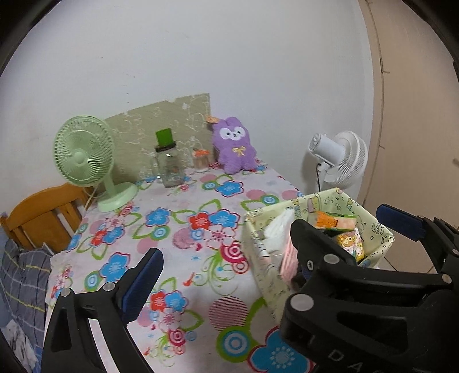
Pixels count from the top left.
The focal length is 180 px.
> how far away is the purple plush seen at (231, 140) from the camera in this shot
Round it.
58 centimetres.
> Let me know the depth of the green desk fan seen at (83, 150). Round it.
33 centimetres.
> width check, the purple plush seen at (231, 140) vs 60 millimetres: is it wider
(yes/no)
Yes.
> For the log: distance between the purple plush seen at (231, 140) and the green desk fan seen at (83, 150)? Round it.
47 centimetres.
